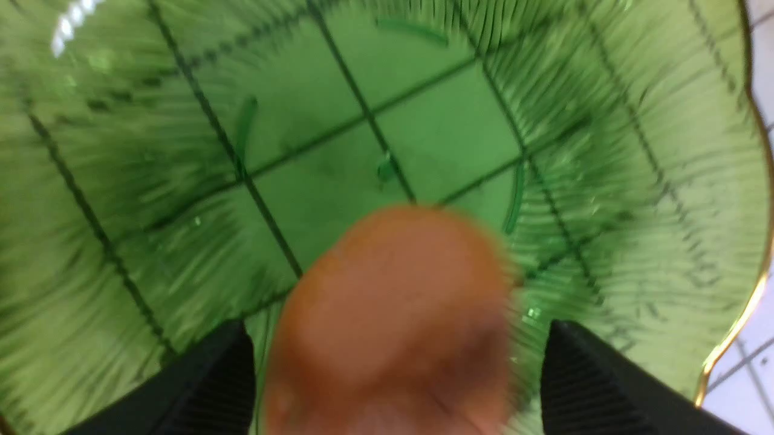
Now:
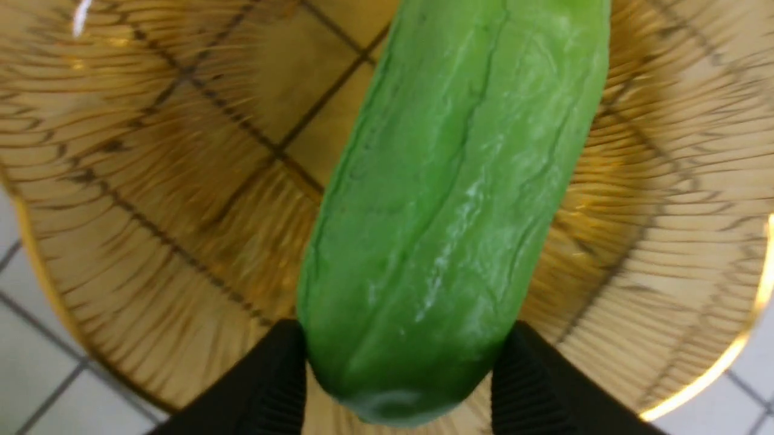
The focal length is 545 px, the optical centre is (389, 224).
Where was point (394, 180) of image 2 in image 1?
out of view
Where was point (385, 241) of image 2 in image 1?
out of view
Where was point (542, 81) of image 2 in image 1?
out of view
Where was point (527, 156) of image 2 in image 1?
out of view
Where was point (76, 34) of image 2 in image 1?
out of view
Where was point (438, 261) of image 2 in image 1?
out of view
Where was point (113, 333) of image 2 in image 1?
out of view
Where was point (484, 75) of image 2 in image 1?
out of view
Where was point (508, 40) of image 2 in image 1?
out of view
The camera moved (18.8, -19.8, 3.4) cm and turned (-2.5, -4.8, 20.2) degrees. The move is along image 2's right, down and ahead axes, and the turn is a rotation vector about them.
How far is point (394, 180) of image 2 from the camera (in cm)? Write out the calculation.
Same point in image 1: out of view, so can't triangulate
Depth by eye ≈ 9.4 cm
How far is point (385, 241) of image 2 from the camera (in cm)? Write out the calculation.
Same point in image 1: out of view, so can't triangulate
Depth by eye ≈ 9.4 cm
